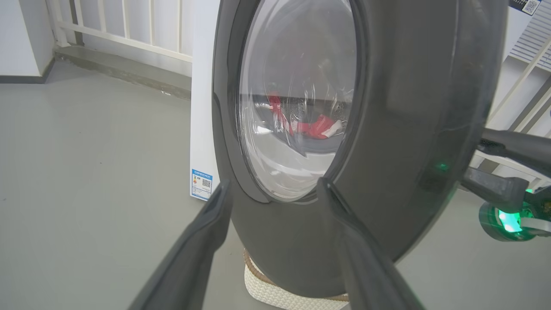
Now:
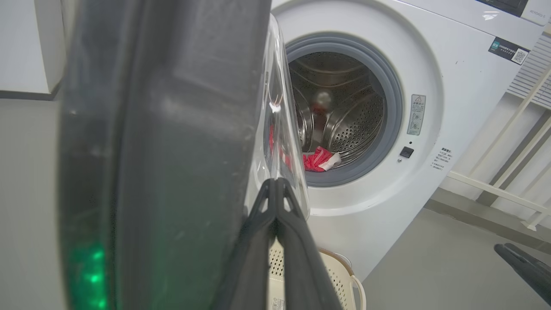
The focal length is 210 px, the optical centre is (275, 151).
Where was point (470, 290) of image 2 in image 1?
[470, 251]
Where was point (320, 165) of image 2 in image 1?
[323, 133]
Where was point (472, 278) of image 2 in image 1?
[472, 241]
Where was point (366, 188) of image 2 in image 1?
hidden
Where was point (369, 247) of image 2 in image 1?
hidden
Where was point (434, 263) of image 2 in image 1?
[435, 227]
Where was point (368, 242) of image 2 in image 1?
hidden
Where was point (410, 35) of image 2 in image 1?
out of view
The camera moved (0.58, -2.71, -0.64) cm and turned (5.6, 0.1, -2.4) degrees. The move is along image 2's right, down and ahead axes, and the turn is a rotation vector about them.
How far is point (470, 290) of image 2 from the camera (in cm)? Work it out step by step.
In image 1: (470, 251)
Lens distortion: too large to triangulate
Estimated depth ≈ 75.1 cm
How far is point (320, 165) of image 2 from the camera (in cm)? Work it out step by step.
In image 1: (323, 133)
Lens distortion: small
Corrected for the turn = (323, 133) rotated by (-5.6, -0.1, 2.4) degrees = (323, 156)
Shift in y = 156 - 165 = -9 px, too small to triangulate
Estimated depth ≈ 56.0 cm
